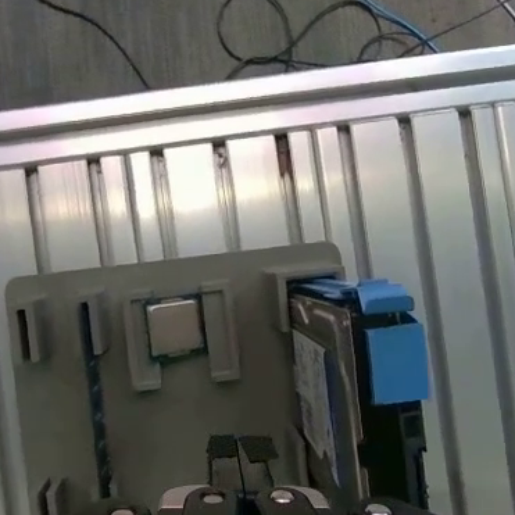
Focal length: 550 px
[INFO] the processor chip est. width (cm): 3
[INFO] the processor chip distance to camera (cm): 33
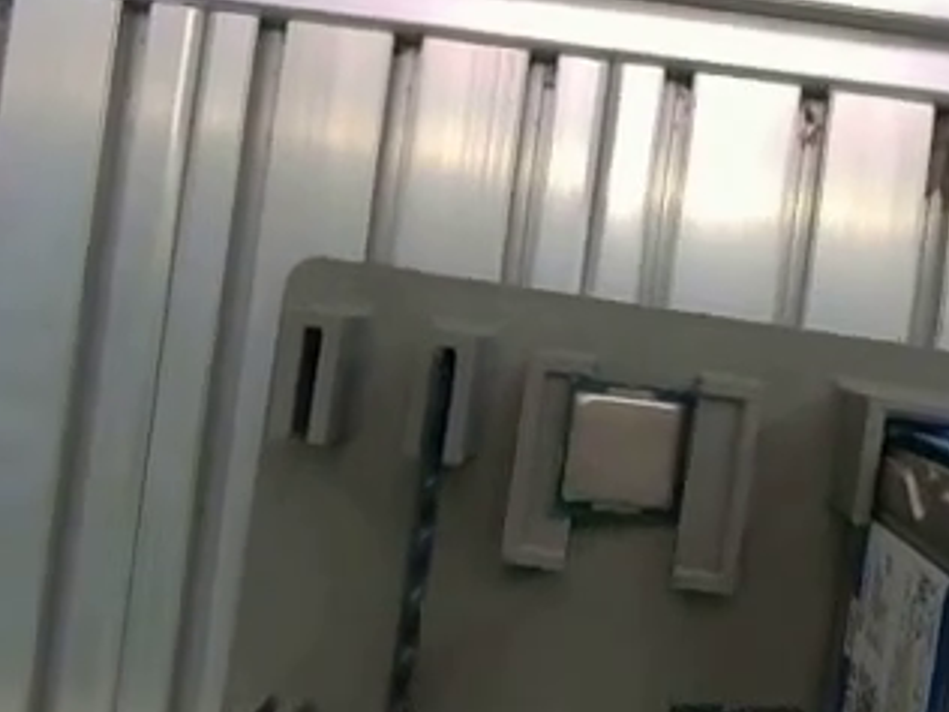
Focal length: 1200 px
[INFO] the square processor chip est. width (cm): 3
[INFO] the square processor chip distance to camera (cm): 33
